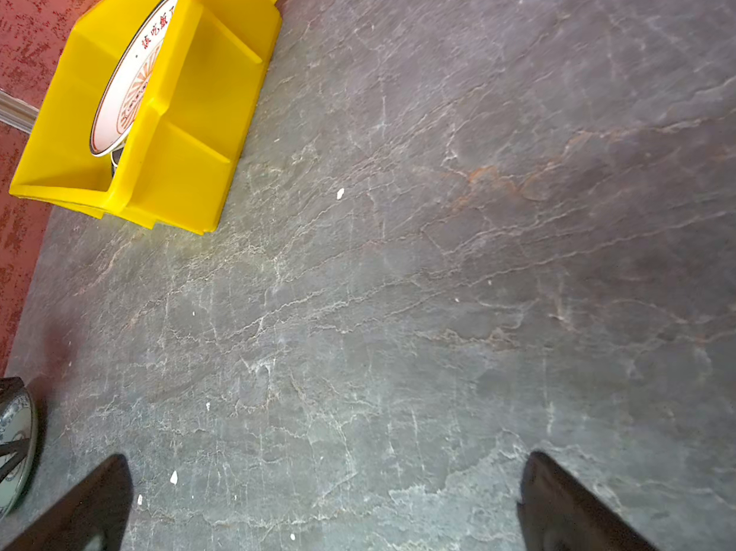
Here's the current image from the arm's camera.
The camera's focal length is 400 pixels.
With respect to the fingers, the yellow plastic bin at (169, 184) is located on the left.
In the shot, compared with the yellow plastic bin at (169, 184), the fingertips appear lower.
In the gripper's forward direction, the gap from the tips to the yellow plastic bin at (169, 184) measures 9.9 inches.
